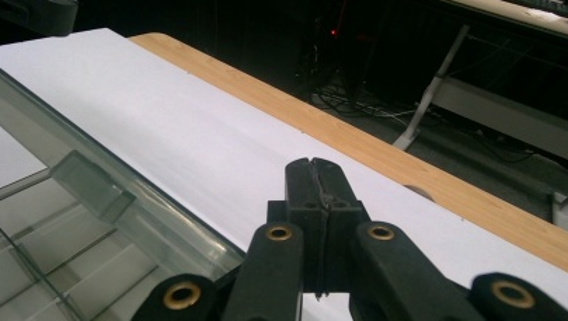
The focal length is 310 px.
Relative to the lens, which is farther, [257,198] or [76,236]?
[257,198]

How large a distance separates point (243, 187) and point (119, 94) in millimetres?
214

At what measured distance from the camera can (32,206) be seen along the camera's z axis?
0.22m

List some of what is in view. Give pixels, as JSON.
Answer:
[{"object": "lid", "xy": [93, 185]}]

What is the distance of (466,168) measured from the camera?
1.59 meters

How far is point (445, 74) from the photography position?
55.33 inches

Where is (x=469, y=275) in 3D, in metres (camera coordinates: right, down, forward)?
(0.161, 0.100, 0.262)

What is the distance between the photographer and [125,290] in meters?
0.20

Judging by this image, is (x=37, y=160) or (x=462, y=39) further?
(x=462, y=39)

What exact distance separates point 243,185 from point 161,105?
0.540 feet

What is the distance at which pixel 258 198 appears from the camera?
0.945ft

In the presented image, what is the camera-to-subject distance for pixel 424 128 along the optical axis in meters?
1.83

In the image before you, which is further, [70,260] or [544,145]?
[544,145]

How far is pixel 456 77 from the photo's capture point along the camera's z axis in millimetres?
1600

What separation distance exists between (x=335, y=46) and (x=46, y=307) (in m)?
2.03

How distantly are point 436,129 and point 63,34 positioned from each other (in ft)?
6.50

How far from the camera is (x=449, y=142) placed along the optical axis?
1762mm

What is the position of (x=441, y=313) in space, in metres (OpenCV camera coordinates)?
(0.024, 0.024, 0.047)
